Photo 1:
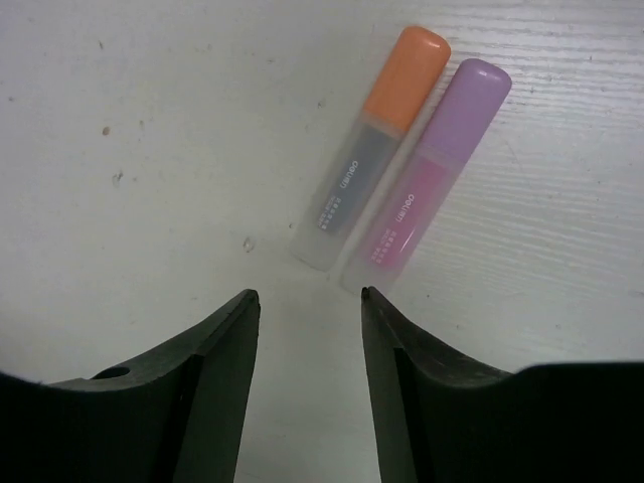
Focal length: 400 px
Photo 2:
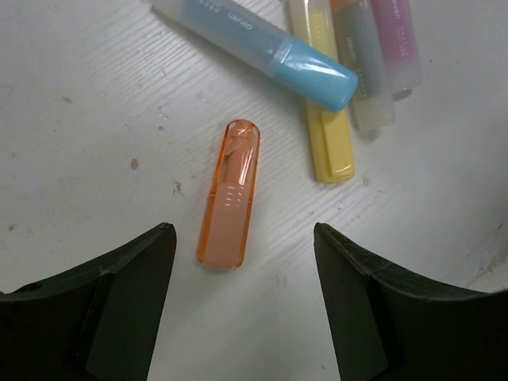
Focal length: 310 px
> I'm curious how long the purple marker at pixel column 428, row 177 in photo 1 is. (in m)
0.112 m.
